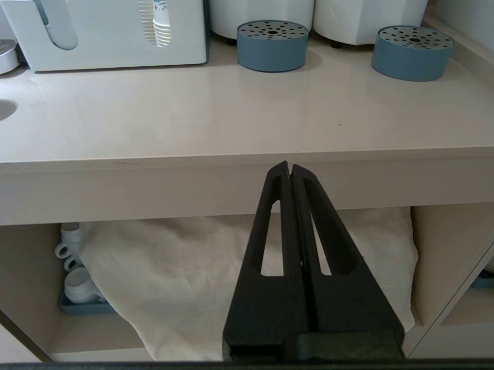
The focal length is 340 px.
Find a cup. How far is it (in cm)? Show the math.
Position in the image: (81, 291)
Opposite edges: (70, 272), (89, 303)
Apparent size = √((89 − 70)² + (303 − 272)²) = 36 px
Real size ≈ 7.7 cm
Depth = focal length × real size ÷ apparent size = 340 × 7.7 ÷ 36 = 72.7 cm
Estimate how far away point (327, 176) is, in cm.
39.4
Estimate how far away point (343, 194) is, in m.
0.418
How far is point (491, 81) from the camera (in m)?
0.501
